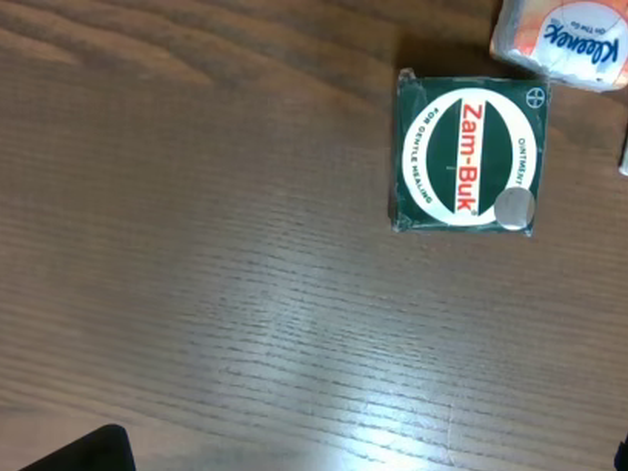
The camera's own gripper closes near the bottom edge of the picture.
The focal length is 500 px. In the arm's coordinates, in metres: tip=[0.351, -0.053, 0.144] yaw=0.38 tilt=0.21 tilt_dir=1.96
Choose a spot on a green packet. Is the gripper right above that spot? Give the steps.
Green packet: at (470, 122)
Spot straight below the gripper: (370, 271)
Gap right in the picture: about 0.040 m
Gap up in the picture: about 0.069 m
Picture right, in the arm's axes = (cos(yaw), sin(yaw)) = (cos(0.38), sin(0.38)) = (0.929, 0.371)
Picture up, in the arm's axes = (-sin(yaw), cos(yaw)) = (-0.371, 0.929)
Move = gap right * picture right + gap up * picture up = 0.040 * (0.929, 0.371) + 0.069 * (-0.371, 0.929) = (0.012, 0.079) m
New position = tip + move = (0.351, -0.053) + (0.012, 0.079) = (0.363, 0.026) m
Distance to move = sqrt(0.012^2 + 0.079^2) = 0.080 m
Lined up (within 0.02 m)? 0.080 >= 0.02, so no
